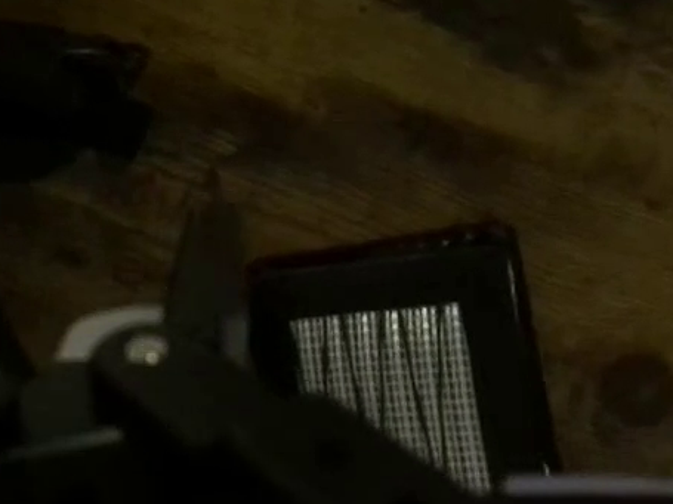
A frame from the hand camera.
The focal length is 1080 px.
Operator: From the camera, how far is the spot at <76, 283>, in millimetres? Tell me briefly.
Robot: 385 millimeters from the camera.
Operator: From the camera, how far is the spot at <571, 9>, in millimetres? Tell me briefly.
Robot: 334 millimeters from the camera.
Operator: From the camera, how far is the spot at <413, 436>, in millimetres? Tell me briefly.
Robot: 350 millimeters from the camera.
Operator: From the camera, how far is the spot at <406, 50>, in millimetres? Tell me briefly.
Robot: 347 millimeters from the camera.
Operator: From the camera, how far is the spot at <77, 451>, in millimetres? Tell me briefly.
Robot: 115 millimeters from the camera.
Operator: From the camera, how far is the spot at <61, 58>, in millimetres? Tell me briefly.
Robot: 323 millimeters from the camera.
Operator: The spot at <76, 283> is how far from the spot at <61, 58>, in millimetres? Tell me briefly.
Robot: Just about 93 millimeters.
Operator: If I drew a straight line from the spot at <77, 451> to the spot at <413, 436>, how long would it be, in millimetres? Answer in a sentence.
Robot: It comes to 243 millimeters.
